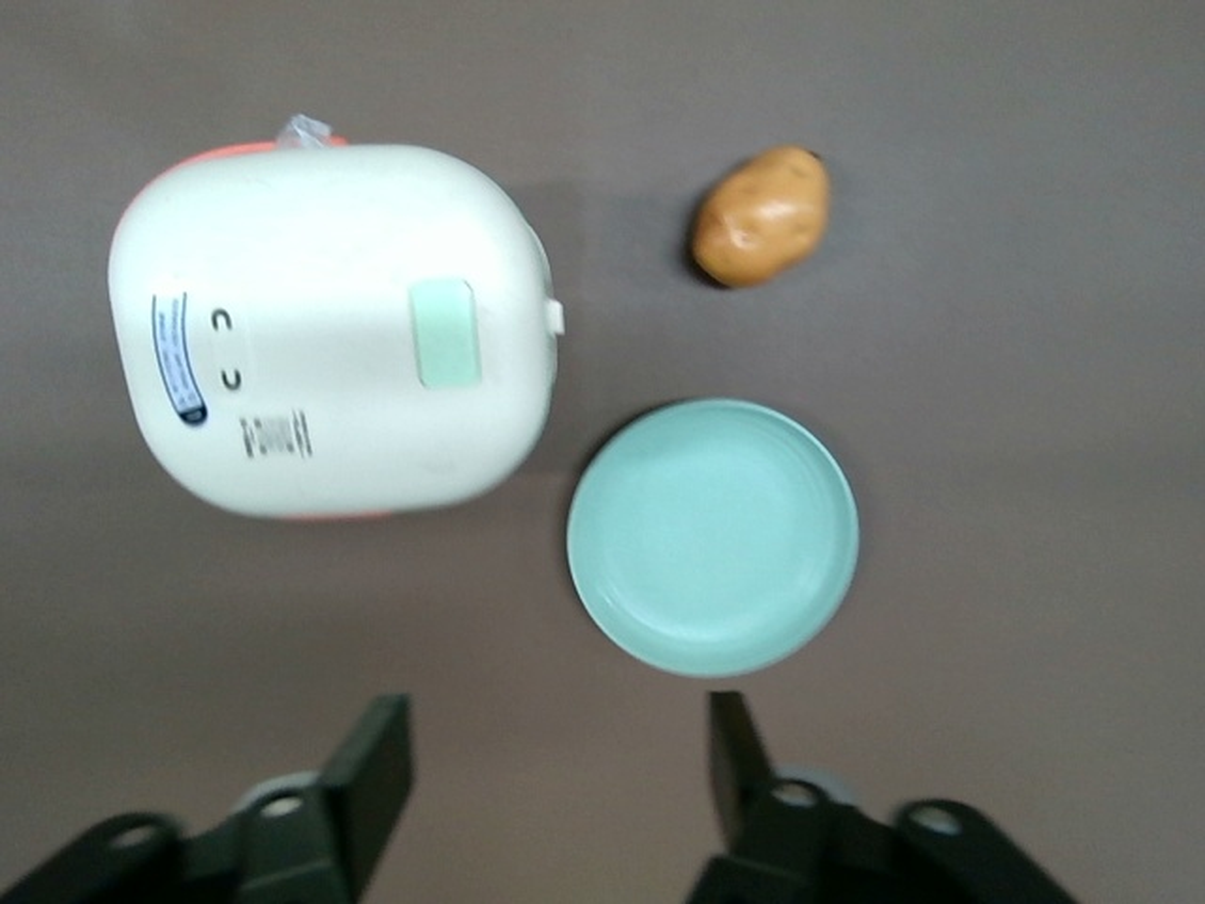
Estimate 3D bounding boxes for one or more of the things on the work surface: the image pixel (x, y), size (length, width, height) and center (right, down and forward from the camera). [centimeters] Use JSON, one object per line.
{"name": "turquoise plate", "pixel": [706, 537], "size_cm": [19.6, 19.5, 1.5], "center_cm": [7.6, 6.2, 51.0]}

